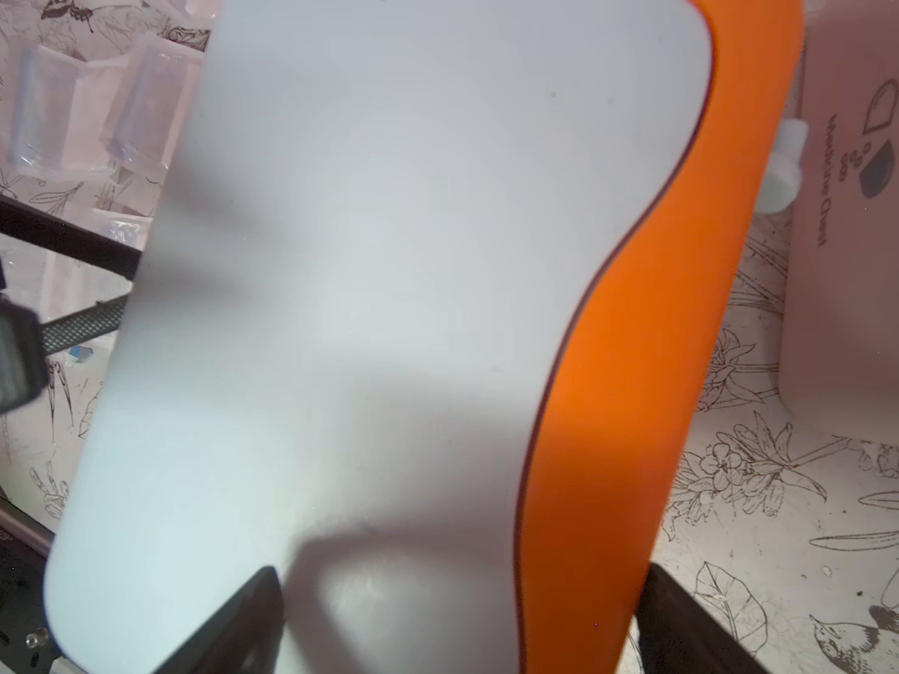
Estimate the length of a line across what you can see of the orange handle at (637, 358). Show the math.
Real size ~ 2.8 cm
Edge pixels: (567, 338), (704, 378)
Apparent size = sqrt((704 - 567)**2 + (378 - 338)**2) = 143 px
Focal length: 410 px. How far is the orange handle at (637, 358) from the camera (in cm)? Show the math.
Distance from the camera = focal length * real size / apparent size = 410 * 2.8 / 143 = 8.0 cm
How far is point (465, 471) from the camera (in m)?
0.087
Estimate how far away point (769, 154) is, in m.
0.083
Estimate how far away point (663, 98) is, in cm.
8.0
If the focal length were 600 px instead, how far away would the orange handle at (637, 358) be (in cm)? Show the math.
Distance from the camera = focal length * real size / apparent size = 600 * 2.8 / 143 = 11.7 cm
